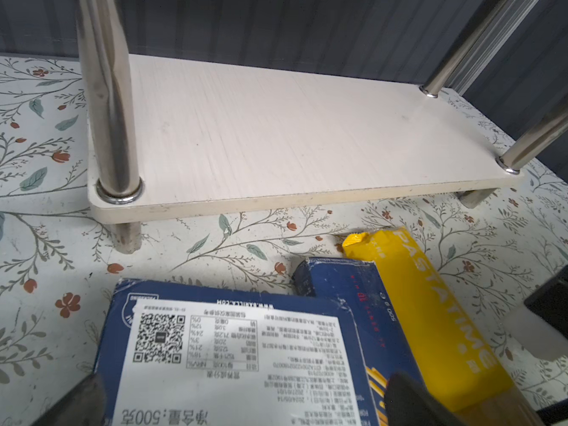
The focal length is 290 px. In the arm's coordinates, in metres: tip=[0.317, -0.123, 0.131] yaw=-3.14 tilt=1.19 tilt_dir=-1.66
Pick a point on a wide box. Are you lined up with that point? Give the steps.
Wide box: at (234, 367)
Spot straight below the gripper: (221, 416)
Error right in the picture ≈ 0.006 m
Error up in the picture ≈ 0.019 m
Picture right, in the arm's axes = (cos(yaw), sin(yaw)) = (cos(-3.14), sin(-3.14)) = (-1.000, -0.002)
Picture up, in the arm's axes = (-sin(yaw), cos(yaw)) = (0.002, -1.000)
Move = error right * picture right + error up * picture up = 0.006 * (-1.000, -0.002) + 0.019 * (0.002, -1.000) = (-0.006, -0.019) m
Goal = tip + move = (0.317, -0.123) + (-0.006, -0.019) = (0.311, -0.142) m
Length of the move = sqrt((-0.006)^2 + (-0.019)^2) = 0.01992 m
Lined up (within 0.02 m)? 0.01992 < 0.02, so yes
